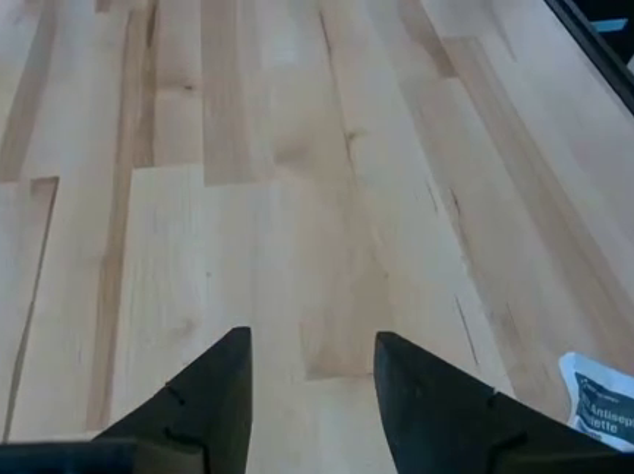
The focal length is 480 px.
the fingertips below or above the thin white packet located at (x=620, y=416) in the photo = above
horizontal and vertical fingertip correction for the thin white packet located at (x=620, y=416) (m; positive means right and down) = 0.13, 0.07
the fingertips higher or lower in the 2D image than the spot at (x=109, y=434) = higher
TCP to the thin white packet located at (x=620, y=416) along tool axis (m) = 0.07
